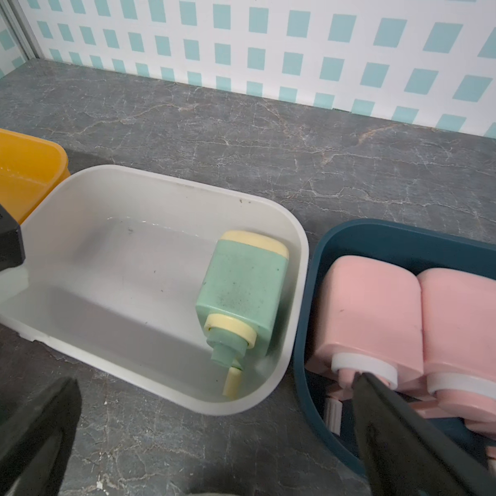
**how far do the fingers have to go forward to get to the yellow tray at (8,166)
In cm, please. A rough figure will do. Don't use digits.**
Thirty-one centimetres

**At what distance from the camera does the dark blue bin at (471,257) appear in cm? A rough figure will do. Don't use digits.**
Twenty-one centimetres

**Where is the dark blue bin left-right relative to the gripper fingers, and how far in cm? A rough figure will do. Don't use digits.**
Twenty centimetres to the right

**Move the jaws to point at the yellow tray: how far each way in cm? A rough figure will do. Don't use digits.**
Twenty-eight centimetres to the left and zero centimetres up

